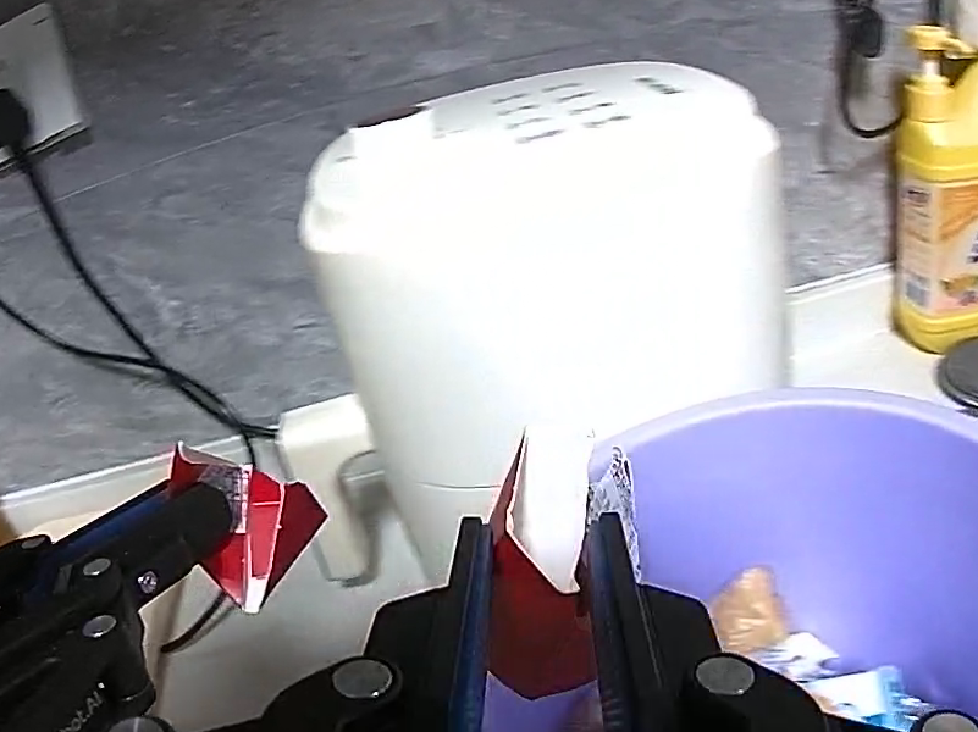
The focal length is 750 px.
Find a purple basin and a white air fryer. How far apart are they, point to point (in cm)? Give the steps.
Purple basin: pixel (962, 544), depth ≈ 22.5 cm
White air fryer: pixel (547, 264), depth ≈ 25.7 cm
Offset across the image ≈ 17.5 cm
Depth offset = 25.7 - 22.5 = 3.2 cm
Total distance = √(offset across the image² + depth offset²) = √(17.5² + 3.2²) = 17.8 cm
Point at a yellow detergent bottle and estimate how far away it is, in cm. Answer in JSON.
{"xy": [974, 203], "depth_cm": 45.6}
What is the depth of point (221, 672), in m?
0.398
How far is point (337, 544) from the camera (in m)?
0.411
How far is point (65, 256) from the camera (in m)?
0.441
